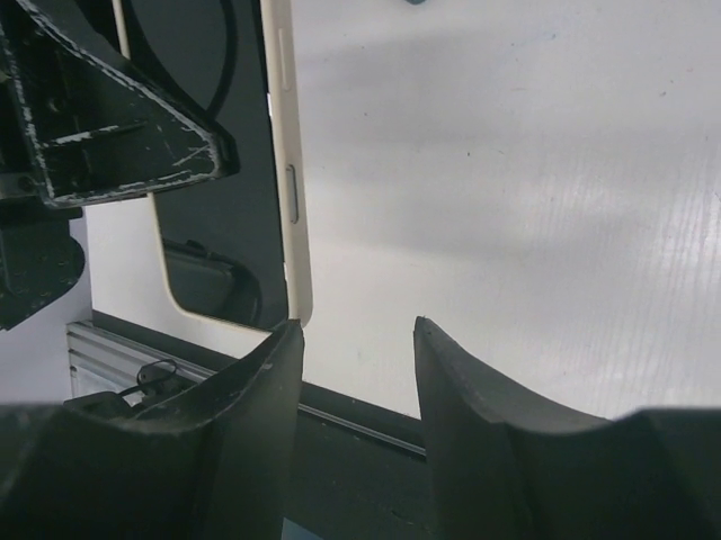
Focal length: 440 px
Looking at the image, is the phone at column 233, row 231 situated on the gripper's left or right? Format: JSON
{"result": "left"}

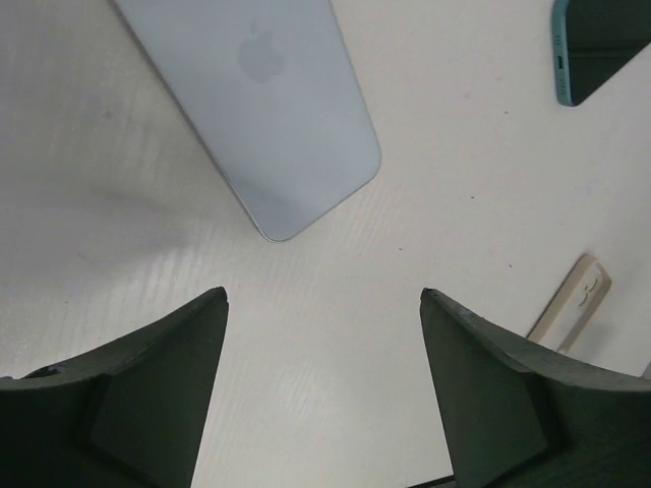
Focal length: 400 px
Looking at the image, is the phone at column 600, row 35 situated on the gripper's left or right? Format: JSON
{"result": "right"}

